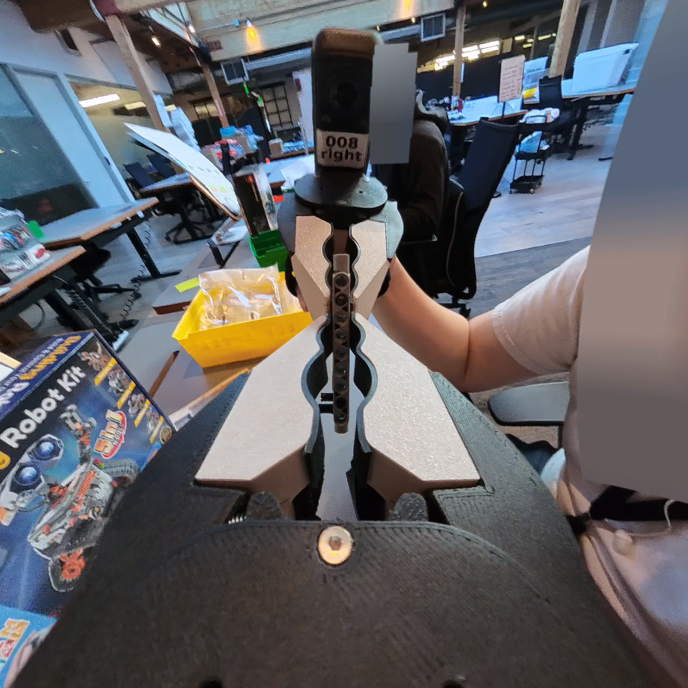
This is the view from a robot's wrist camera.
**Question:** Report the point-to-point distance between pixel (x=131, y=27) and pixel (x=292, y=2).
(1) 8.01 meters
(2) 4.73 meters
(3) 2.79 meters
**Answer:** (3) 2.79 meters

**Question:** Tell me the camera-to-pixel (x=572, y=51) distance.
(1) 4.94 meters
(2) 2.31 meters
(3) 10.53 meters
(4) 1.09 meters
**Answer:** (1) 4.94 meters

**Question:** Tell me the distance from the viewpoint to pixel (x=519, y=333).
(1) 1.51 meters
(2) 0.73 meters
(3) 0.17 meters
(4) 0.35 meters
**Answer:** (4) 0.35 meters

